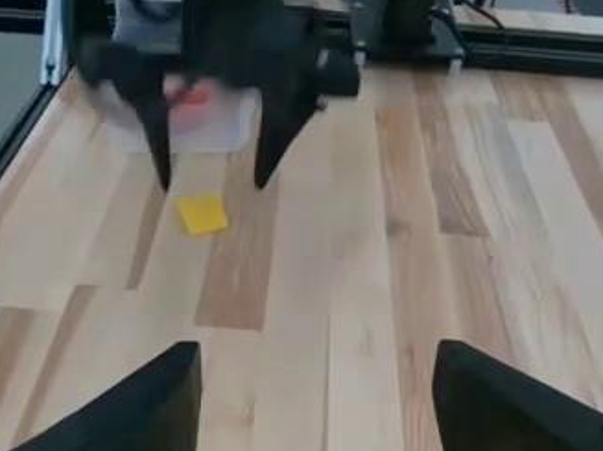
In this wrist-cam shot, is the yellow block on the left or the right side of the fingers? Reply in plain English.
Aligning the TCP with the yellow block requires a shift to the left.
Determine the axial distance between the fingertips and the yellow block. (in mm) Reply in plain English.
Measured along the approach axis, the fingertips are short of the yellow block by 364 mm.
